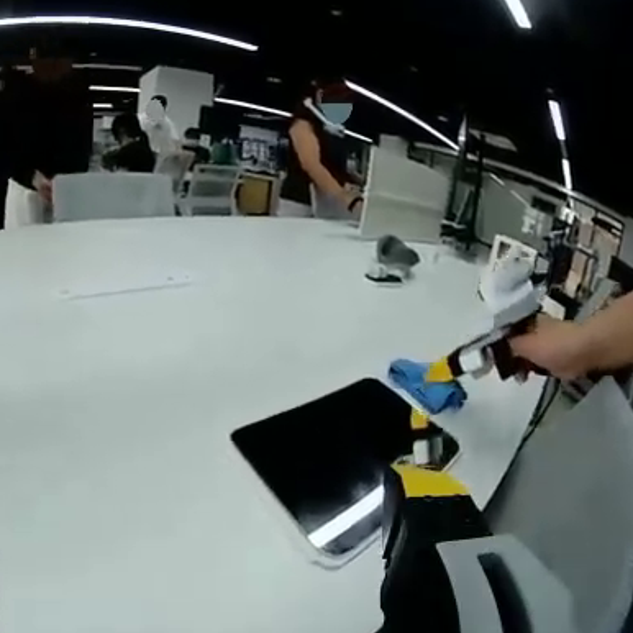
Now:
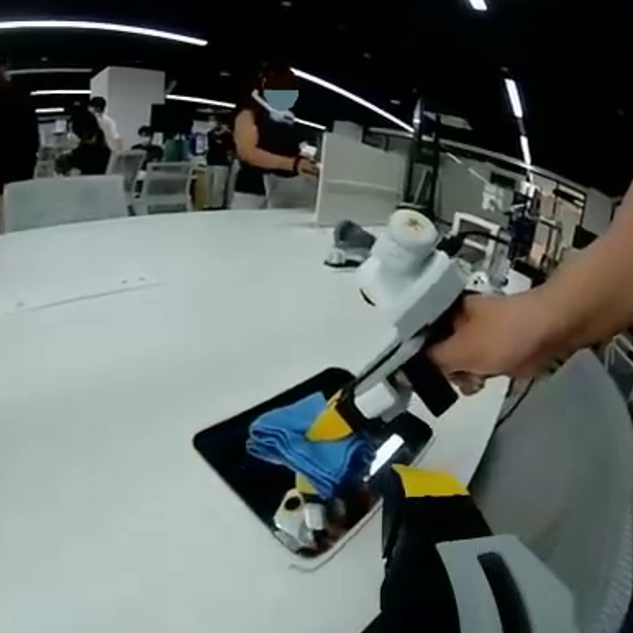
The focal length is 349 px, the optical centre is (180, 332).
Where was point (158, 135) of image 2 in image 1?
[205, 137]
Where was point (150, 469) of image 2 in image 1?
[186, 460]
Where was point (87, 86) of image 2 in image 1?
[136, 84]
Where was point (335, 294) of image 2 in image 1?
[375, 308]
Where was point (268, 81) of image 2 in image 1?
[324, 93]
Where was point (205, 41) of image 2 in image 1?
[256, 47]
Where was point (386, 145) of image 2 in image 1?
[431, 161]
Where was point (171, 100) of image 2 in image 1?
[219, 104]
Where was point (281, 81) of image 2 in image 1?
[337, 94]
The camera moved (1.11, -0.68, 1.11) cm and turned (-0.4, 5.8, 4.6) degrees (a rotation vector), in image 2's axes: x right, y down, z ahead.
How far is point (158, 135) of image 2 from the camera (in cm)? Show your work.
Same point in image 1: (205, 137)
Lens distortion: too large to triangulate
Estimated depth ≈ 429.6 cm
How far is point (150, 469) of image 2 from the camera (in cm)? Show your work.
Same point in image 1: (186, 460)
Lens distortion: too large to triangulate
Estimated depth ≈ 28.9 cm
